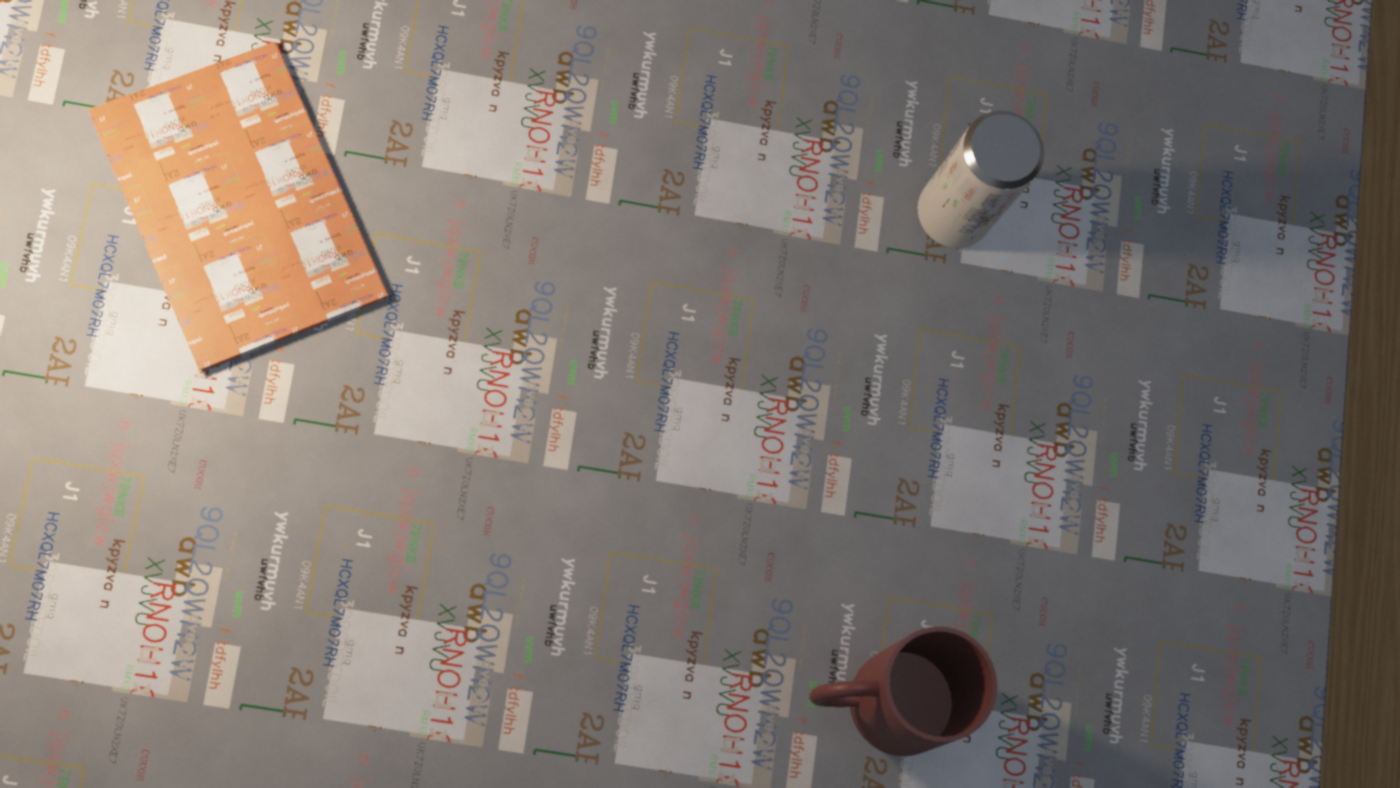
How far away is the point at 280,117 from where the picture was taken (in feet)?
4.994

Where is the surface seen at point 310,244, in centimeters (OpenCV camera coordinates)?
(-25.6, -9.8, 150.5)

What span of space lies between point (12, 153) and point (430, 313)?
292mm

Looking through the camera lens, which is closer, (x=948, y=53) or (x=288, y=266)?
(x=288, y=266)

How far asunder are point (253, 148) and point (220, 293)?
0.102 meters

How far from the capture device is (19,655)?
4.678 feet

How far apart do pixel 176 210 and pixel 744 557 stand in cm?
43.6

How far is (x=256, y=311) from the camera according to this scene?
148.9 cm

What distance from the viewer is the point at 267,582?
1458 millimetres

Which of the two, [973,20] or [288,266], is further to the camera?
[973,20]

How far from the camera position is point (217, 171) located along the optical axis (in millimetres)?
1507

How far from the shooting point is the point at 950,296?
157.0 centimetres

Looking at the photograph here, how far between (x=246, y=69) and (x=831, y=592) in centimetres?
52.2

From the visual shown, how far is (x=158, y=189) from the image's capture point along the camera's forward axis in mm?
1499

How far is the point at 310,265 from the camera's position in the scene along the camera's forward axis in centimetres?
150.1

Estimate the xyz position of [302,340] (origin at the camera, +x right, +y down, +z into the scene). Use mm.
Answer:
(-260, -35, 1498)
